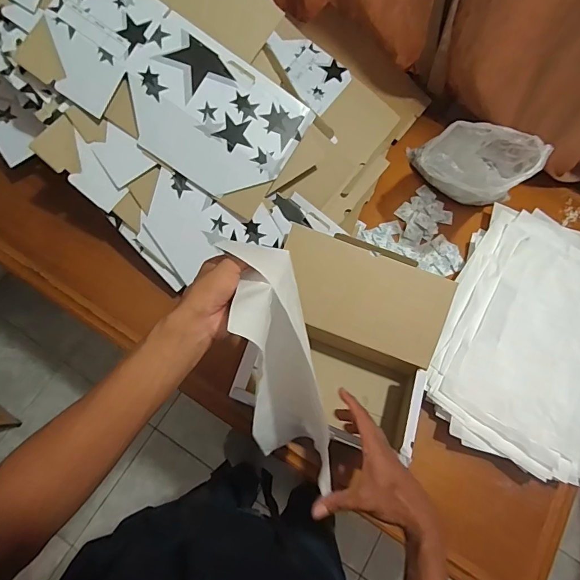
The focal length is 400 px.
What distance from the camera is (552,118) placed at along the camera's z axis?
26.78 inches

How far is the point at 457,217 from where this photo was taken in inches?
32.25

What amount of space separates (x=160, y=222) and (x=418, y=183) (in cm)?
52.4

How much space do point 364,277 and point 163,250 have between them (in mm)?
340

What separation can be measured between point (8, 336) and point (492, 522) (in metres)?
1.564

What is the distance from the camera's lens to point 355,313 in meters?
0.661

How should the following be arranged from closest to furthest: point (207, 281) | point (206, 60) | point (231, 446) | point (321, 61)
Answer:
1. point (207, 281)
2. point (206, 60)
3. point (321, 61)
4. point (231, 446)

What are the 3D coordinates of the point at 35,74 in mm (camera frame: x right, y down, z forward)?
(-385, -328, 599)

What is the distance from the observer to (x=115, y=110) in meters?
0.617

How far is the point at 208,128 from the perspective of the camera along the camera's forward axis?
616 mm

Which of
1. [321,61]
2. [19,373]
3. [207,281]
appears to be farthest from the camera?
[19,373]

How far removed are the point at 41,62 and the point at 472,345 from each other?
0.834 metres

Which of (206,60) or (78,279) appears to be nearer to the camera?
(206,60)

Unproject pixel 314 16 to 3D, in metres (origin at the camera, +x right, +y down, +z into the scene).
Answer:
(0.054, -0.592, 0.842)

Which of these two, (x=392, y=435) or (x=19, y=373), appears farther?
(x=19, y=373)

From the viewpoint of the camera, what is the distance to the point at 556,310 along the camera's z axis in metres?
0.745

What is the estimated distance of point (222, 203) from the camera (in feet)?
2.178

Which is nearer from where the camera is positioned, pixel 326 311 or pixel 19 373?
pixel 326 311

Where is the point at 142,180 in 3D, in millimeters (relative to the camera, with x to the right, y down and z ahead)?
(-241, -180, 654)

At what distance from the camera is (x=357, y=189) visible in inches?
30.66

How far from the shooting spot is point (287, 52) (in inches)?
29.82

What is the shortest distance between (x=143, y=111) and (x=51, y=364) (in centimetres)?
124.8

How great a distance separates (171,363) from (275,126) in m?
0.415
